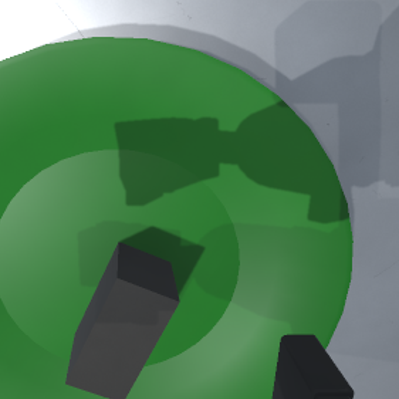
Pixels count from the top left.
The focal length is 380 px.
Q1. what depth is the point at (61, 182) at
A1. 0.184 m

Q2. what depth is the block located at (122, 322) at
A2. 0.173 m

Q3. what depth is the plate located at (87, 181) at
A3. 0.186 m

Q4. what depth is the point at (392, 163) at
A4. 0.218 m

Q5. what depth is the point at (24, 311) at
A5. 0.203 m

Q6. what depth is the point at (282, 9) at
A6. 0.182 m

